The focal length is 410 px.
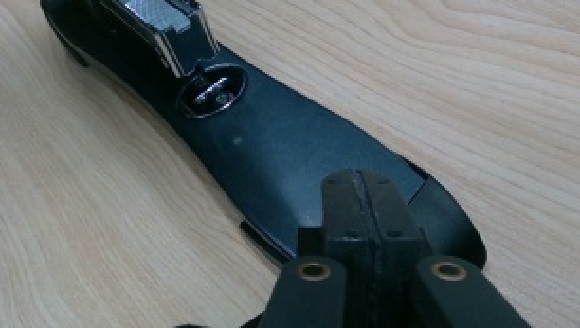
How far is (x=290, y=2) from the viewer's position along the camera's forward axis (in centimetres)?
20.8

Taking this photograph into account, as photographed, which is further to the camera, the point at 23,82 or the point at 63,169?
the point at 23,82

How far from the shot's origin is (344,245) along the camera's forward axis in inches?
2.93

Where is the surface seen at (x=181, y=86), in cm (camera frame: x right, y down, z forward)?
(-4.1, -2.9, 15.9)

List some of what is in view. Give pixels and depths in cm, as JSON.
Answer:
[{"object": "small metal block", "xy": [150, 10], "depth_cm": 14.2}]

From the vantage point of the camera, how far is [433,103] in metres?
0.153

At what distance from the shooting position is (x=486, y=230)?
0.120 m

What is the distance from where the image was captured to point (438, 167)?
0.136m

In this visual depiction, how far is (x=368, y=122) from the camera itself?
15.4cm

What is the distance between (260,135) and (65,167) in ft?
0.283

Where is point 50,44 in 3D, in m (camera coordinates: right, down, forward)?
(-0.126, -0.063, 0.228)

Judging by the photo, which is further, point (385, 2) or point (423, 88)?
point (385, 2)

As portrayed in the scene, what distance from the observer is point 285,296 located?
2.47 inches

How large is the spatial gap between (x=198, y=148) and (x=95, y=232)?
47 millimetres

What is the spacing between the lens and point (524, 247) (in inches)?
4.51

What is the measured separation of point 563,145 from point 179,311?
13.5cm

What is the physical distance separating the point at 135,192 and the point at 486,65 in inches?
5.64

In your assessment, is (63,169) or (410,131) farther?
(63,169)
